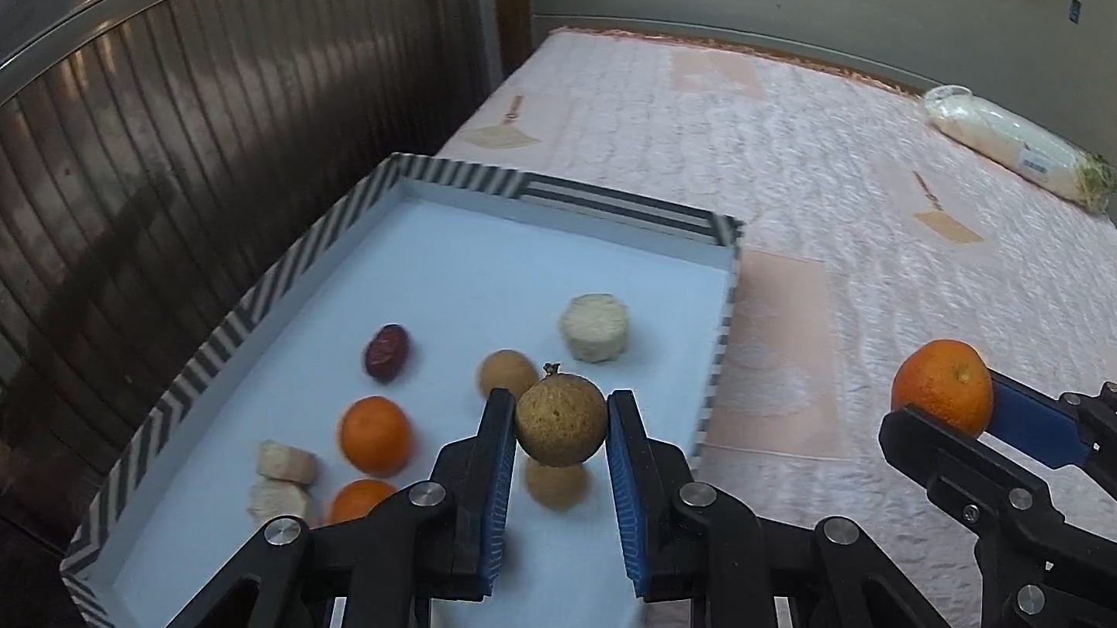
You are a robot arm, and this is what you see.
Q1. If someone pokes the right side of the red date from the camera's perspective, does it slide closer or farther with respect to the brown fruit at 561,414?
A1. farther

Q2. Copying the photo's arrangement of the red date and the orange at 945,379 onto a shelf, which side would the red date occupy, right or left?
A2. left

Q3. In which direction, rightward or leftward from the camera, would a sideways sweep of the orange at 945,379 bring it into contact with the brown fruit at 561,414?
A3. leftward

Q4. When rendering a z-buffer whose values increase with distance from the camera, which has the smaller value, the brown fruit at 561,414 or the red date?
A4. the brown fruit

